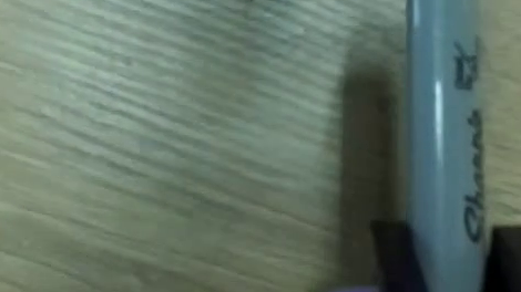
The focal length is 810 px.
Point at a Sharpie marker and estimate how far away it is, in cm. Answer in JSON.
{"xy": [443, 81], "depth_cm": 16.9}
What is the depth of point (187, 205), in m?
0.207
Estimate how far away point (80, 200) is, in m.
0.204
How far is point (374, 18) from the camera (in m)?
0.219
